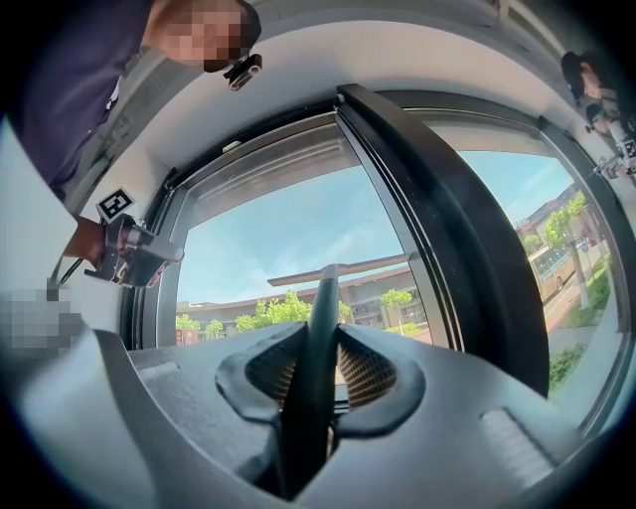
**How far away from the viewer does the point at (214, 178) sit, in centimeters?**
It's 51.8 cm away.

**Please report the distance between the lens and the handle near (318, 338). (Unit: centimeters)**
About 9.6 cm.

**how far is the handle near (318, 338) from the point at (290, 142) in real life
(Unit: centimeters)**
About 59.0 cm.

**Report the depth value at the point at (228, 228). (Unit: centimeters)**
The point at (228, 228) sits about 45.1 cm away.

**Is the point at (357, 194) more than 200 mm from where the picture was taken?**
Yes

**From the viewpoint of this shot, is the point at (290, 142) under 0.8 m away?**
Yes

